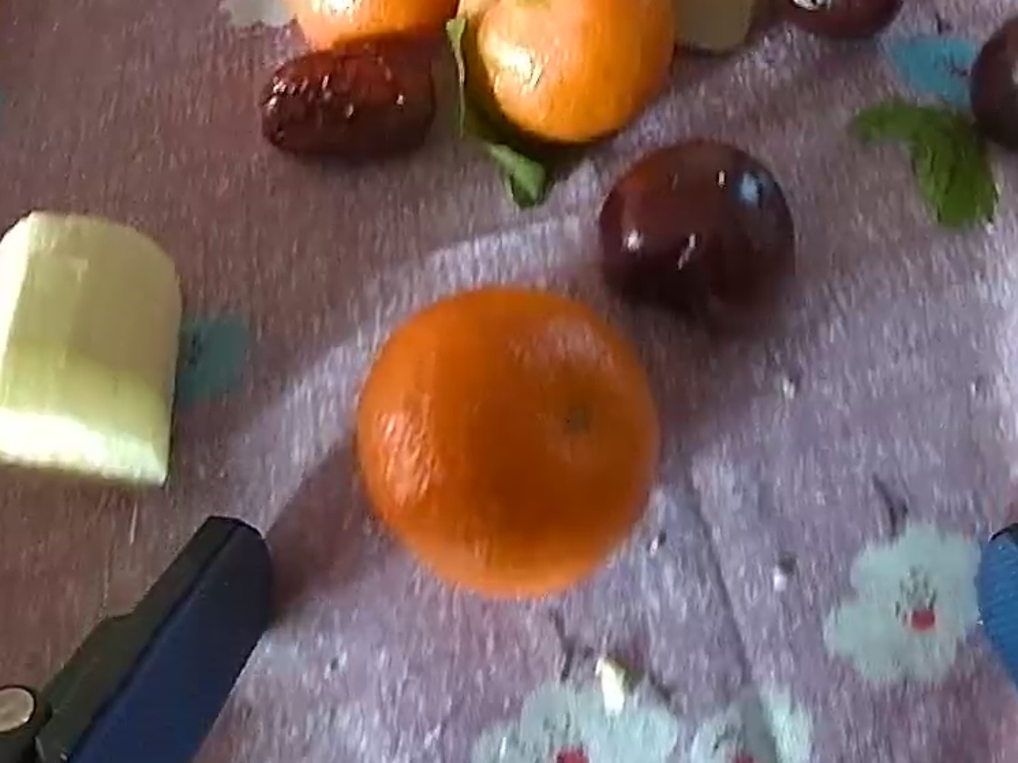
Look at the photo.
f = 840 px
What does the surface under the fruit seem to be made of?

Fabric

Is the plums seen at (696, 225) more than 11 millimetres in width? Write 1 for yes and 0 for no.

1

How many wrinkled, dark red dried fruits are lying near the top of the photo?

There is one wrinkled, dark red dried fruit.

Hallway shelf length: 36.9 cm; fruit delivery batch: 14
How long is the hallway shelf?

36.9 cm

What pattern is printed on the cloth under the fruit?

It has a floral print with pale flowers that have red centres.

